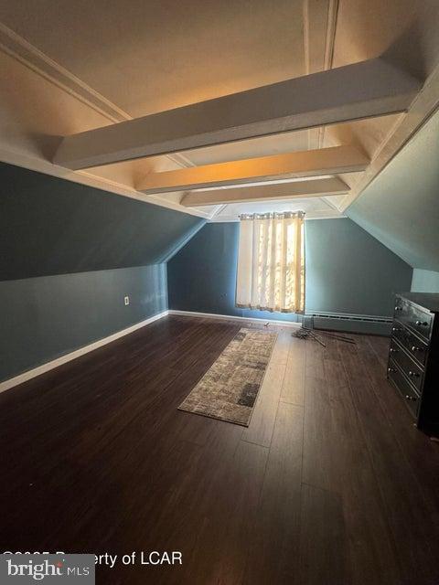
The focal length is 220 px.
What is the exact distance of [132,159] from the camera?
4.65 feet

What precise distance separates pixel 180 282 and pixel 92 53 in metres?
3.59

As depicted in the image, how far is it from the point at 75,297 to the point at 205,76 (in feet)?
8.52

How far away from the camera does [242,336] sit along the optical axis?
346 cm

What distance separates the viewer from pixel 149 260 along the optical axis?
387 cm

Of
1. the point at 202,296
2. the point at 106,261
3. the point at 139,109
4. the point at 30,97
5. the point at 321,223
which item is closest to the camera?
the point at 30,97

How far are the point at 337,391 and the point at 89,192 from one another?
9.30ft

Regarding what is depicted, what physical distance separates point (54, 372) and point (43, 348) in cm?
28

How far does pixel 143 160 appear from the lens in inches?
80.0

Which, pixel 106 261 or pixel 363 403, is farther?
pixel 106 261

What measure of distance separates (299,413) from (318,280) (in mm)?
2402

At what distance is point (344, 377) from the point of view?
2363mm

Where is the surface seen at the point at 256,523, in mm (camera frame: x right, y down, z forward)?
(180, 1120, 1086)

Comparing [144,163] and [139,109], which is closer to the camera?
[139,109]

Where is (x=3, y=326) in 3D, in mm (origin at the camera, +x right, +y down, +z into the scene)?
(-2001, 317, 2070)

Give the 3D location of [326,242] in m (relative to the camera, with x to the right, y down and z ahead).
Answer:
(1.70, -0.80, 3.57)

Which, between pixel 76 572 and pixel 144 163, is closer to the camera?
pixel 76 572

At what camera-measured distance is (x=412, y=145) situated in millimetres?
1087

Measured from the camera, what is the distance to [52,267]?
2340 millimetres

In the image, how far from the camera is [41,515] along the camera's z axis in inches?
43.9

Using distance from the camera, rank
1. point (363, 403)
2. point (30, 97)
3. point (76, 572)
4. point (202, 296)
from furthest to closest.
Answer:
1. point (202, 296)
2. point (363, 403)
3. point (30, 97)
4. point (76, 572)

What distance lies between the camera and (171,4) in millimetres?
809

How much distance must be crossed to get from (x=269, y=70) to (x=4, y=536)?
101 inches
